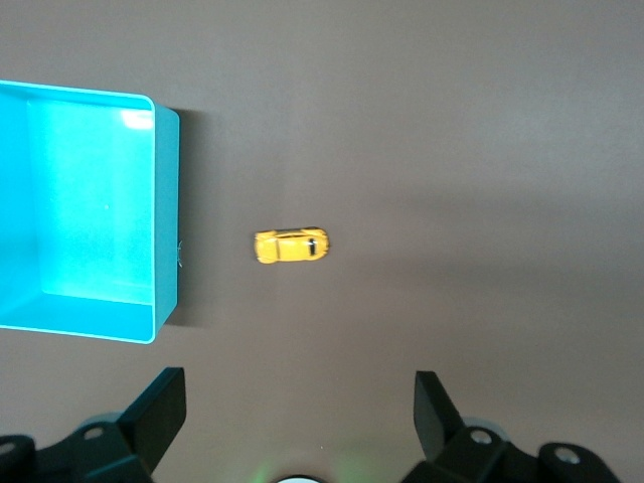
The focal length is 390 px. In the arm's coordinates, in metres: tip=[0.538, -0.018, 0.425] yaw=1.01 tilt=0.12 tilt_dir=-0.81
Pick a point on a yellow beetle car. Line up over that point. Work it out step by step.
Yellow beetle car: at (298, 244)
Spot straight below the gripper: (326, 230)
Offset right in the picture ≈ -0.042 m
Offset up in the picture ≈ -0.017 m
Picture right, in the arm's axes = (cos(yaw), sin(yaw)) = (cos(1.01), sin(1.01)) = (0.532, 0.847)
Picture up, in the arm's axes = (-sin(yaw), cos(yaw)) = (-0.847, 0.532)
Move = offset right × picture right + offset up × picture up = -0.042 × (0.532, 0.847) + (-0.017) × (-0.847, 0.532) = (-0.008, -0.045) m
Target = tip + move = (0.538, -0.018) + (-0.008, -0.045) = (0.530, -0.063) m
Length of the move = √((-0.008)² + (-0.045)²) = 0.046 m
Lined up to begin with (within 0.02 m)? 0.046 ≥ 0.02, so no
